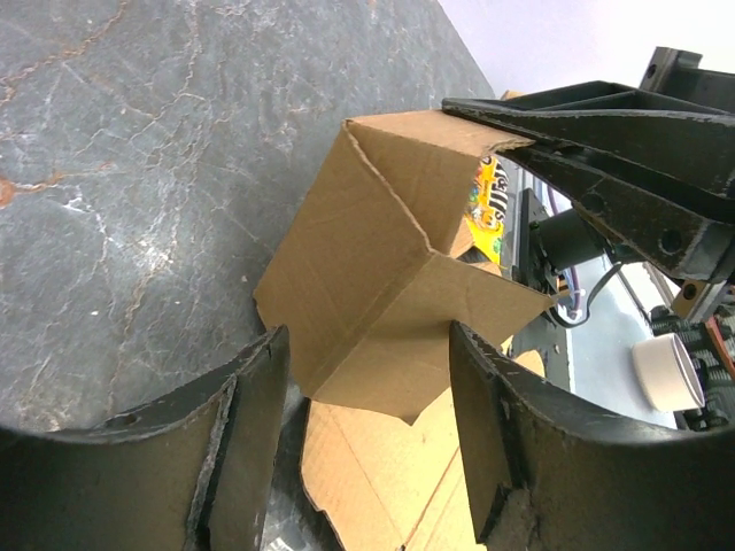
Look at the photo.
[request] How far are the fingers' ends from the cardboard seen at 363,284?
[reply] 19mm
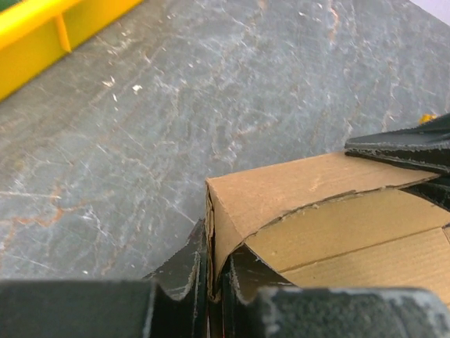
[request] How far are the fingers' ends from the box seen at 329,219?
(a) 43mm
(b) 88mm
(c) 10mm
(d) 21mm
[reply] (b)
